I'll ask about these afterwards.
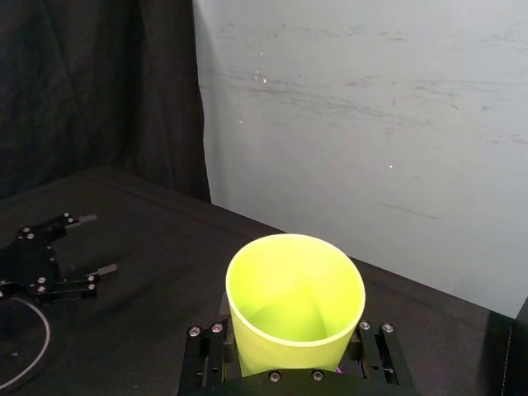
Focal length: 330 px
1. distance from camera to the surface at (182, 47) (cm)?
approximately 74.0 centimeters
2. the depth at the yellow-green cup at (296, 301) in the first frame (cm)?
approximately 17.3 centimeters
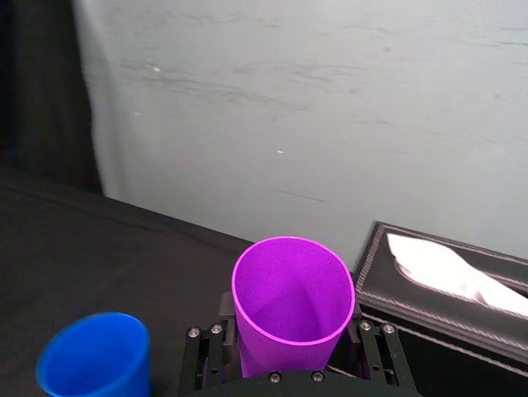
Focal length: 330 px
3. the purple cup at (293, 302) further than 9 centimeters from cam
yes
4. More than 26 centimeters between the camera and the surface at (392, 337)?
no
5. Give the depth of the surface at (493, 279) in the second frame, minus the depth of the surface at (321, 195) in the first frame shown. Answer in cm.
-53.1 centimeters
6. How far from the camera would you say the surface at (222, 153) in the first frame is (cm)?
approximately 95.2 centimeters
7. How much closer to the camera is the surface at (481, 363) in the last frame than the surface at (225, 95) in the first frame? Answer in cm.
63.9 centimeters
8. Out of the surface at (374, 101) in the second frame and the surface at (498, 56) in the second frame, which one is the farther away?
the surface at (374, 101) in the second frame
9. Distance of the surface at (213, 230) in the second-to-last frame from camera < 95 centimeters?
yes
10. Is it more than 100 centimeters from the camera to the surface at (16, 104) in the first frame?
no
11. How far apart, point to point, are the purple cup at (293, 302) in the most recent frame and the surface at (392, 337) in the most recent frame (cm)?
approximately 5.7 centimeters
